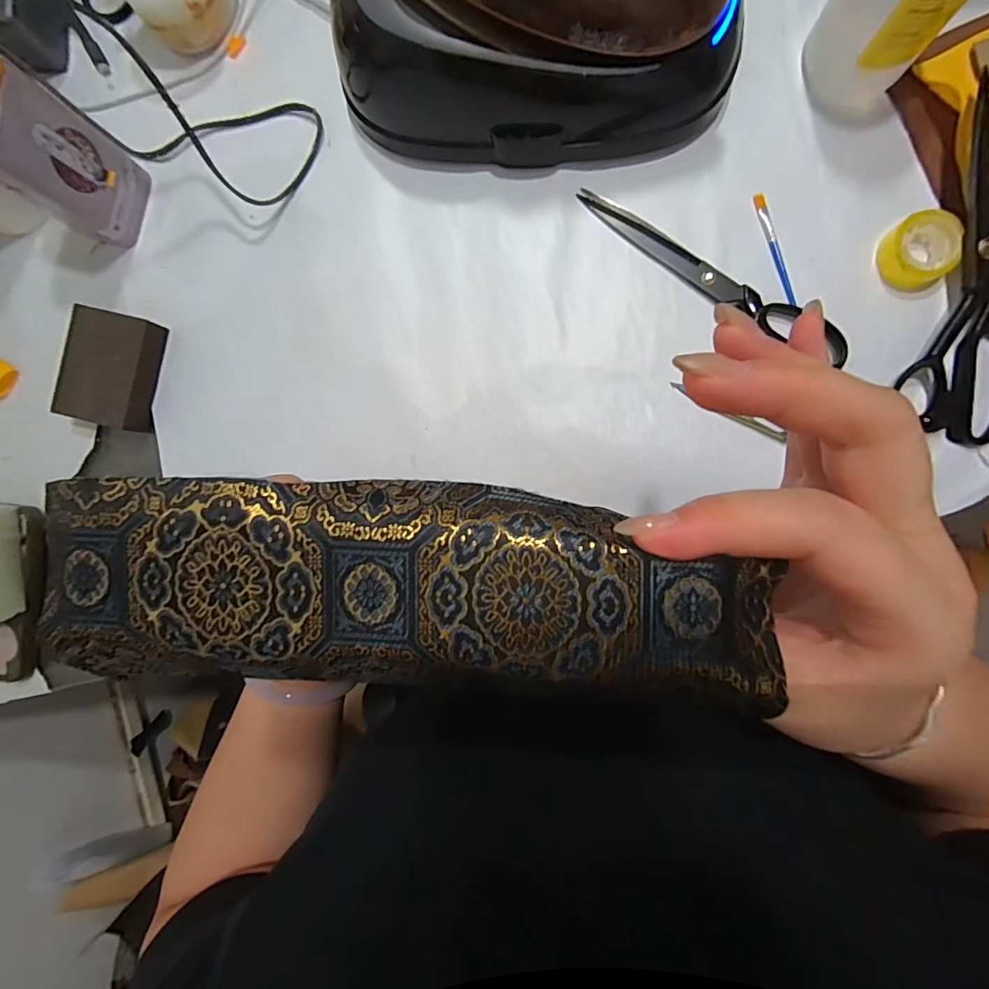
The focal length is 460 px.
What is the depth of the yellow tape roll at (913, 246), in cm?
34.6
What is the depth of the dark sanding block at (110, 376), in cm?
40.9
